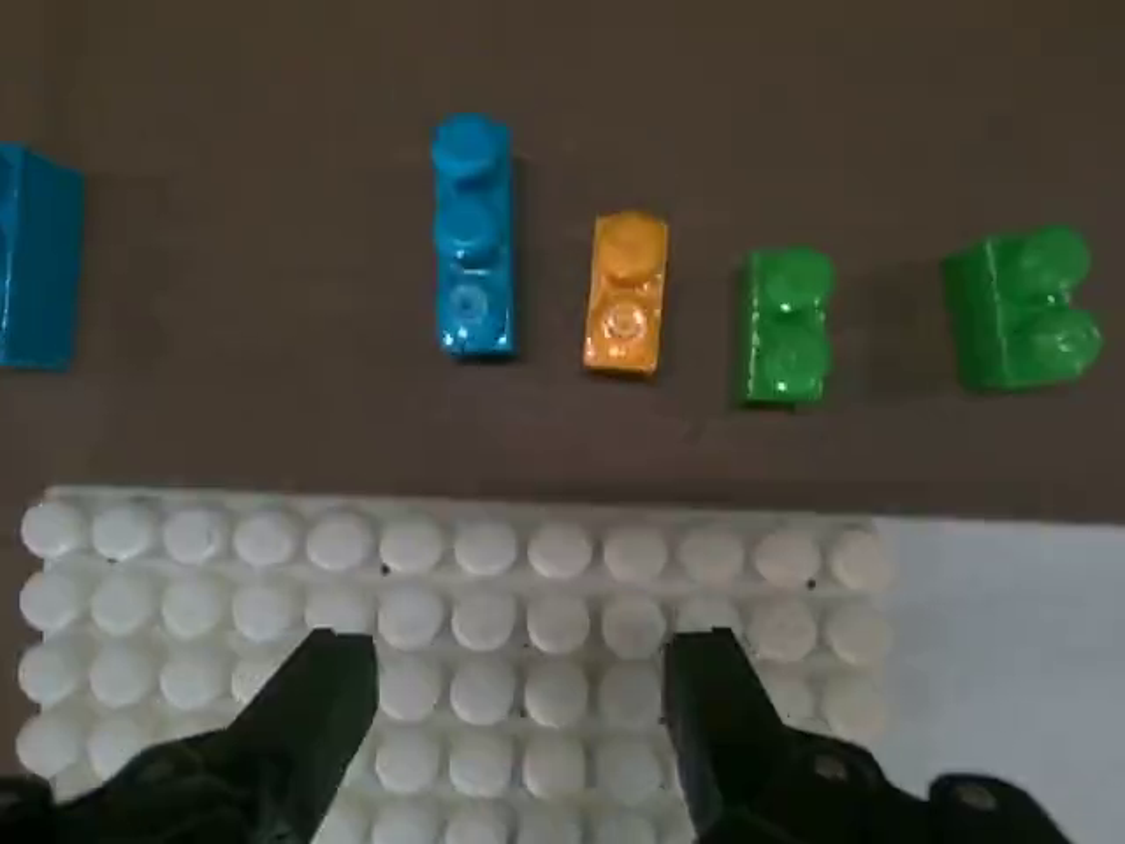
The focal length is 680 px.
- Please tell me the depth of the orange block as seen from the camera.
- 272 mm
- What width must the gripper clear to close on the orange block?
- 30 mm
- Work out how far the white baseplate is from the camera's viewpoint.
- 288 mm
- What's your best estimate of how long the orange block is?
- 64 mm
